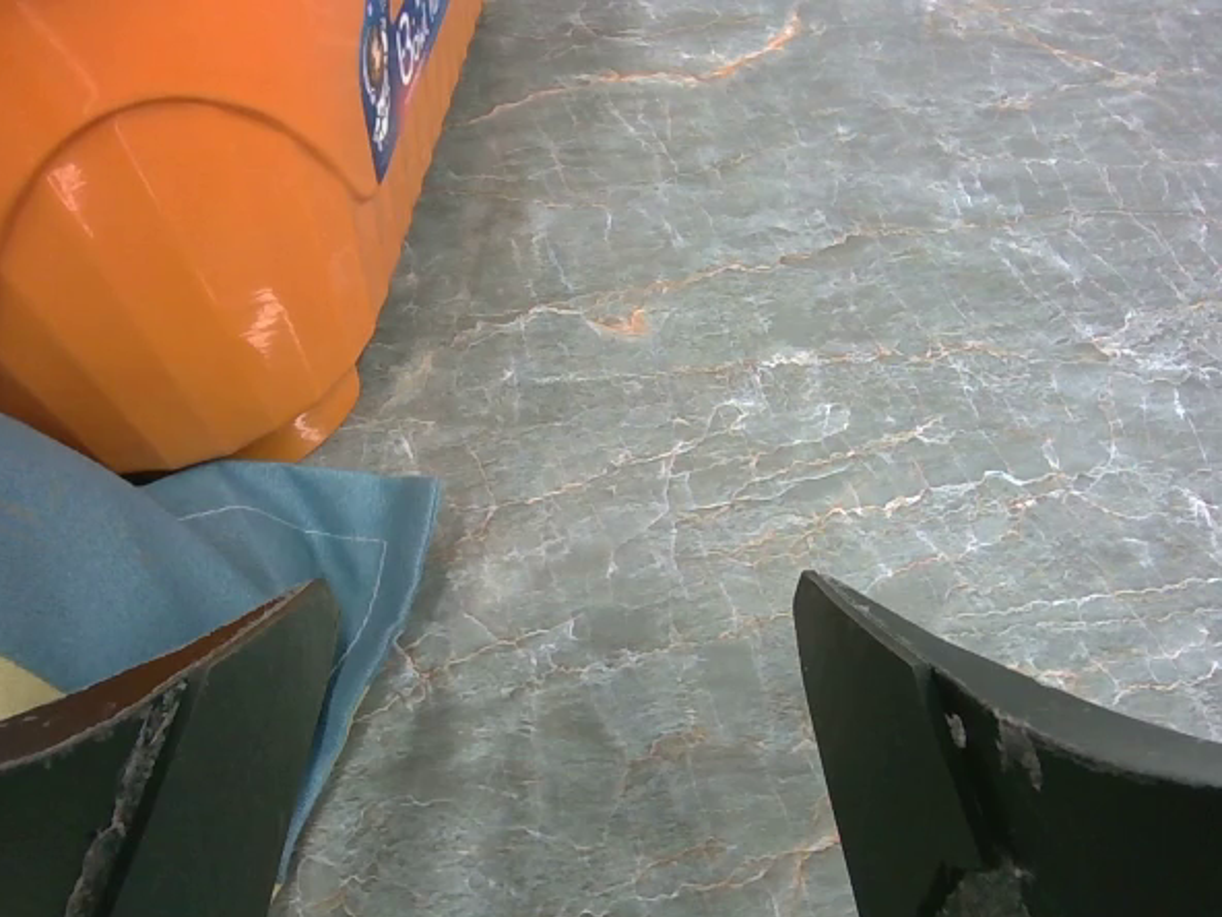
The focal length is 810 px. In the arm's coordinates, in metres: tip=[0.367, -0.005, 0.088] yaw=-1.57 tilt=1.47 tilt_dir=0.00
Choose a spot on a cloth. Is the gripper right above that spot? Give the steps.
Cloth: at (77, 573)
Where the gripper would land: (564, 730)
Offset right in the picture ≈ -0.087 m
Offset up in the picture ≈ 0.002 m
Picture right, in the arm's axes = (cos(yaw), sin(yaw)) = (cos(-1.57), sin(-1.57)) = (0.001, -1.000)
Picture up, in the arm's axes = (-sin(yaw), cos(yaw)) = (1.000, 0.001)
Move = offset right × picture right + offset up × picture up = -0.087 × (0.001, -1.000) + 0.002 × (1.000, 0.001) = (0.002, 0.087) m
Target = tip + move = (0.367, -0.005) + (0.002, 0.087) = (0.369, 0.082) m
Distance to move = √(0.002² + 0.087²) = 0.087 m
Lined up (within 0.02 m)? 0.087 ≥ 0.02, so no
